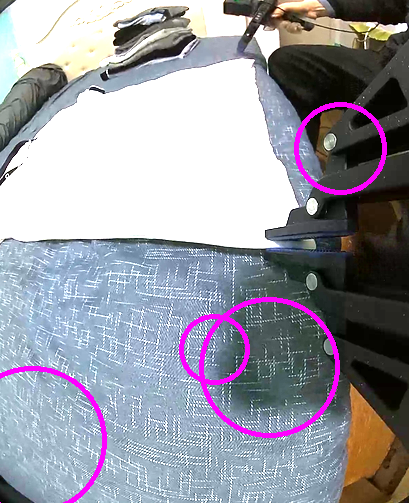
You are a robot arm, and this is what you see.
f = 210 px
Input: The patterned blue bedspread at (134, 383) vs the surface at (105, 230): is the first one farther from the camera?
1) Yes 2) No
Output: 2
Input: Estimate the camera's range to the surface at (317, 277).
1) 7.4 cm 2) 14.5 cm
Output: 1
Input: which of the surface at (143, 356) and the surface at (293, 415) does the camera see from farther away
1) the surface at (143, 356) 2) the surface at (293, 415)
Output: 1
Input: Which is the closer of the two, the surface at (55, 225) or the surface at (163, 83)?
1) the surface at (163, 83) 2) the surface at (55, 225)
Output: 2
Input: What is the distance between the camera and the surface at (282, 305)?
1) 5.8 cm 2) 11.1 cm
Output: 2
